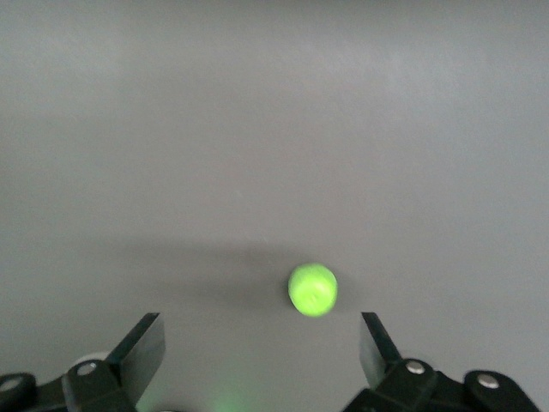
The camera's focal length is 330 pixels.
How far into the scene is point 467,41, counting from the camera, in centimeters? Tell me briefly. About 47.6 cm.
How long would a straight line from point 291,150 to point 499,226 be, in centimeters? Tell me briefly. roughly 34.9 cm
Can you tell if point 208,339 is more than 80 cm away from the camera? nope
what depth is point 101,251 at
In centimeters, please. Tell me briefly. It's about 56.5 cm away.
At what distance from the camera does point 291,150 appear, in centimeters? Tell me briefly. That's 51.8 cm.
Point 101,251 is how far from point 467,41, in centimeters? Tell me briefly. It comes to 66.3 cm.
